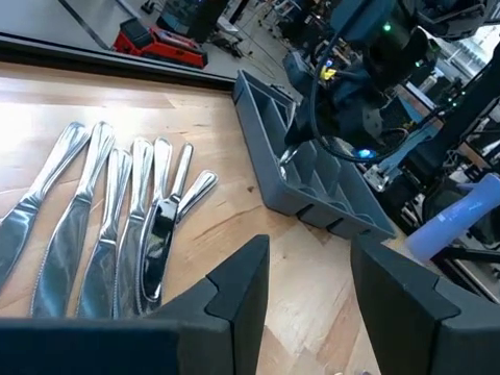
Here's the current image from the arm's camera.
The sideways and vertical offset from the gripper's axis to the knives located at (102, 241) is 5.0 inches to the left and 2.1 inches down.
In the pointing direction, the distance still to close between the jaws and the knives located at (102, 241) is 4.0 inches.
